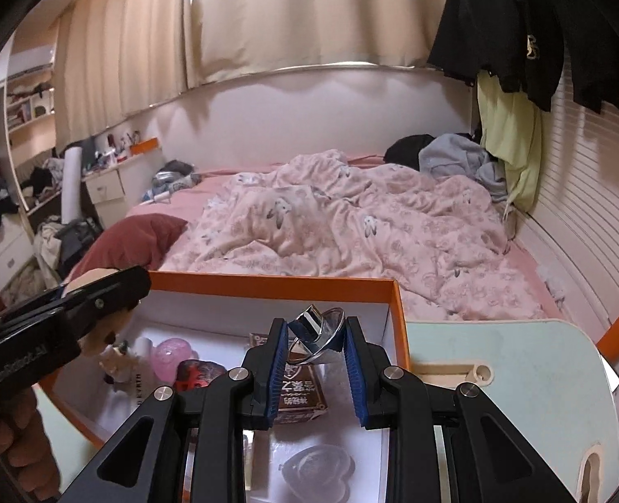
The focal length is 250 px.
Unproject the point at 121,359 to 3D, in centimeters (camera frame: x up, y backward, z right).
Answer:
(-8.2, -14.1, -14.7)

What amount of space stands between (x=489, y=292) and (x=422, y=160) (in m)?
0.778

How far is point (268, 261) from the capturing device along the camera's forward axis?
49.9 cm

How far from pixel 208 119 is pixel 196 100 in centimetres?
15.4

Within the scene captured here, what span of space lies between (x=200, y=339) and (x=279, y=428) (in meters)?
0.099

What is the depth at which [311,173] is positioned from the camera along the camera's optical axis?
0.933 meters

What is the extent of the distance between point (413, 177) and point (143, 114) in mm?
1663

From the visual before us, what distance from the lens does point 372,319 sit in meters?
0.149

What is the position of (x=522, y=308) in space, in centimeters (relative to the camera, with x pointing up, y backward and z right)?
(-10.5, -34.3, 40.7)

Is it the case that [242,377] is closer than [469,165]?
Yes

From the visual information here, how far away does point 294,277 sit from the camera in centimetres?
14.6

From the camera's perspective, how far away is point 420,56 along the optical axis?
840 mm

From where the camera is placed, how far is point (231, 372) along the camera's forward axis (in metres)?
0.075

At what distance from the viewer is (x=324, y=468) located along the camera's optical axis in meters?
0.102

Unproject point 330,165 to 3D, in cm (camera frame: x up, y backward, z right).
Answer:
(33.5, -93.4, 8.2)

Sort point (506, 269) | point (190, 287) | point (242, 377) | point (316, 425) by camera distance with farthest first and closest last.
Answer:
1. point (506, 269)
2. point (190, 287)
3. point (316, 425)
4. point (242, 377)

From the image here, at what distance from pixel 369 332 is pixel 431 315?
1.197 feet

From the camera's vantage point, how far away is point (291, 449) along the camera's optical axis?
0.114 m

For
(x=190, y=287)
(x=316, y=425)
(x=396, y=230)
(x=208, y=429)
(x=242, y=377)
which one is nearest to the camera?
(x=208, y=429)

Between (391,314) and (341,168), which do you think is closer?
(391,314)

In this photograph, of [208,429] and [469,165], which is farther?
[469,165]

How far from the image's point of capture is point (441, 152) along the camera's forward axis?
0.914 m

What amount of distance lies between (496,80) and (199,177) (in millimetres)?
1531
